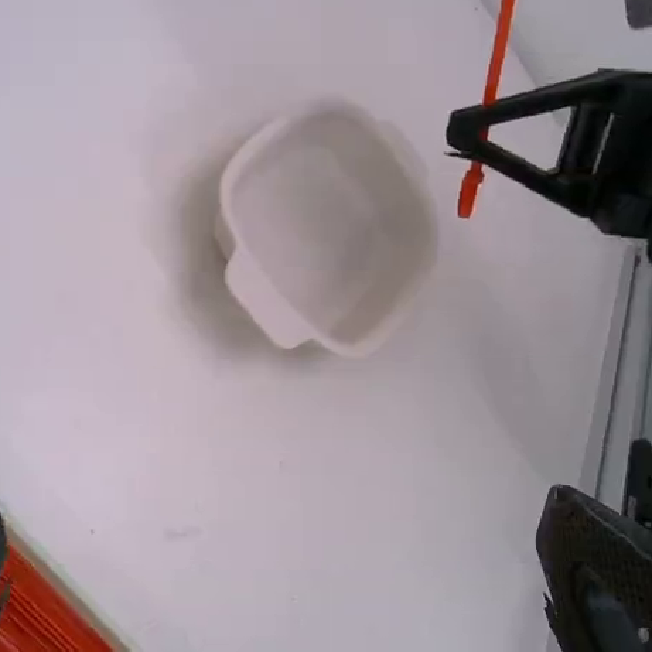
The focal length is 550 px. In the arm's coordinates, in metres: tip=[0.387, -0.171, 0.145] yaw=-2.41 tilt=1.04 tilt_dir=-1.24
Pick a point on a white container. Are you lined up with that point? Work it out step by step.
White container: at (326, 231)
Spot straight below the gripper: (37, 559)
Offset right in the picture ≈ 0.162 m
Offset up in the picture ≈ 0.223 m
Picture right, in the arm's axes = (cos(yaw), sin(yaw)) = (cos(-2.41), sin(-2.41)) = (-0.744, -0.668)
Picture up, in the arm's axes = (-sin(yaw), cos(yaw)) = (0.668, -0.744)
Move = offset right · picture right + offset up · picture up = 0.162 · (-0.744, -0.668) + 0.223 · (0.668, -0.744) = (0.028, -0.274) m
Goal = tip + move = (0.387, -0.171) + (0.028, -0.274) = (0.415, -0.445) m
Distance to move = √(0.028² + (-0.274)²) = 0.275 m
Lined up (within 0.02 m)? 0.275 ≥ 0.02, so no
